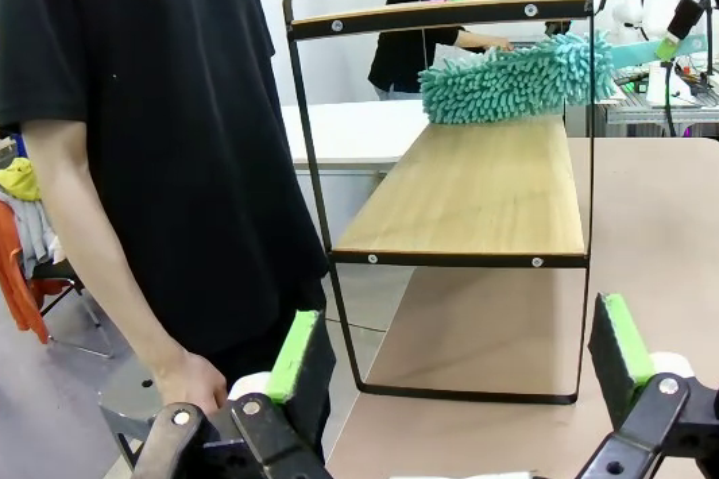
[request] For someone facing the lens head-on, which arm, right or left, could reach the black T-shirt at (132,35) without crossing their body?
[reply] right
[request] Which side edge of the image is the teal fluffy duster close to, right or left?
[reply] right
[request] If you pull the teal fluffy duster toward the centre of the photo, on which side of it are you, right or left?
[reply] left
